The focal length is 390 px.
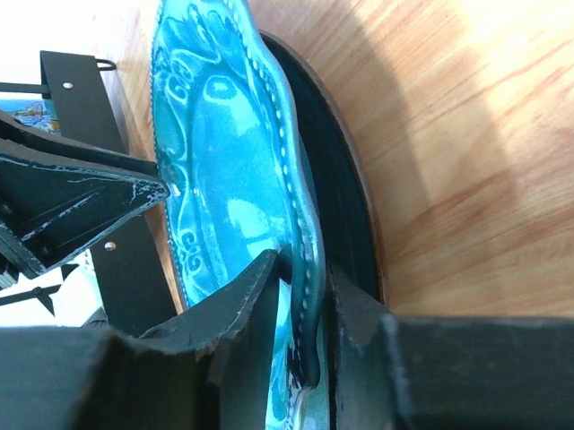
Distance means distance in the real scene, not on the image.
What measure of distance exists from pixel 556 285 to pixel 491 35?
7.2 centimetres

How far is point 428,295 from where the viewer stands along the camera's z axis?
0.135 metres

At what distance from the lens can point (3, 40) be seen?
68.0 centimetres

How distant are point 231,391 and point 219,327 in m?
0.016

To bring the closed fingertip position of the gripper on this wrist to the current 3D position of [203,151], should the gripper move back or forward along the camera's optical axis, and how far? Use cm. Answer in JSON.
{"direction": "forward", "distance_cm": 7.3}

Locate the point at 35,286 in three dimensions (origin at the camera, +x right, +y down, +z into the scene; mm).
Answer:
(-337, 96, 540)

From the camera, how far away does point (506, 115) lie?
104 mm

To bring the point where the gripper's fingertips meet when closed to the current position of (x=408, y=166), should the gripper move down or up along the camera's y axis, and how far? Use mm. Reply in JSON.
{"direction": "up", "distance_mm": 35}

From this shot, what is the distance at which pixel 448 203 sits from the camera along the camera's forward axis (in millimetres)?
123

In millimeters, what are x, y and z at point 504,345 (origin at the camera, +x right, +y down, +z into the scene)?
(19, 11, 31)

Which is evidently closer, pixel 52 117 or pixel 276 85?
pixel 276 85

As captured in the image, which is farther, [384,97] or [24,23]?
[24,23]

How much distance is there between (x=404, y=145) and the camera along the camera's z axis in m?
0.135

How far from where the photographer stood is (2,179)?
198 mm

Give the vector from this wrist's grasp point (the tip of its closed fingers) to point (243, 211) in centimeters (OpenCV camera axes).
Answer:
(-2.7, -1.9, 5.0)

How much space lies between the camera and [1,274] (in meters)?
0.204

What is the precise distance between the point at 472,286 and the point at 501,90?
61 millimetres

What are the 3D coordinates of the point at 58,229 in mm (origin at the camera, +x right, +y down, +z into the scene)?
(-125, 8, 220)

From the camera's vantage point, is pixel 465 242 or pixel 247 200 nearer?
pixel 465 242

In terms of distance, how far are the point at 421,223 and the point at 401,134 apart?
3.3 centimetres

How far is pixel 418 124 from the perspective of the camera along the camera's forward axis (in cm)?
12.9

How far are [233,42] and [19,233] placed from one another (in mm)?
148

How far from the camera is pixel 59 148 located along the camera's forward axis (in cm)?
23.0

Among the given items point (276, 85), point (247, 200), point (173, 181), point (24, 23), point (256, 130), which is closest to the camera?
point (276, 85)

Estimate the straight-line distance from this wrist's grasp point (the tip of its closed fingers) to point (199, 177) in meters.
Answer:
0.108

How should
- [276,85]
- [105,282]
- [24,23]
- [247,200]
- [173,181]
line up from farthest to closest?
1. [24,23]
2. [105,282]
3. [173,181]
4. [247,200]
5. [276,85]

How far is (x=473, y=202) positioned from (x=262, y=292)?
0.071 metres
